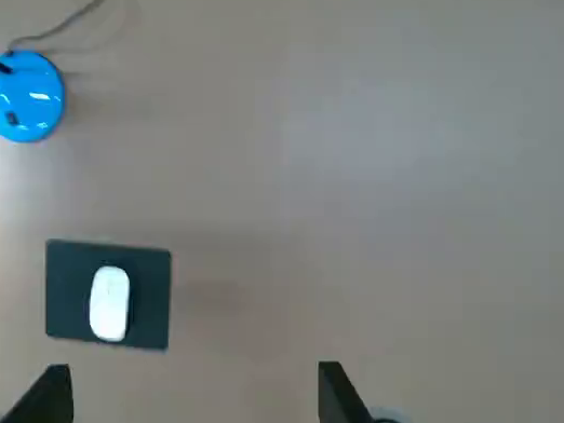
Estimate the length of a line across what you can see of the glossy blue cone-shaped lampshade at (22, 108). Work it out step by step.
Physical size ≈ 13.6 cm
Endpoints: (22, 51), (22, 141)
Size in pixels = 141 - 51 = 90 px
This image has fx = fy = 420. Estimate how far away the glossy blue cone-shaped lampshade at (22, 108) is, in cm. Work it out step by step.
Depth = focal length × physical size / size in pixels = 420 × 13.6 / 90 = 63.5 cm
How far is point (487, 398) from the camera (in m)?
0.587
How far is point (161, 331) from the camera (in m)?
0.650
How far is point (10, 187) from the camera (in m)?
0.669
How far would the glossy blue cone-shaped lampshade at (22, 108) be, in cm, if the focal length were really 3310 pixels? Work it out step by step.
Depth = focal length × physical size / size in pixels = 3310 × 13.6 / 90 = 500.2 cm
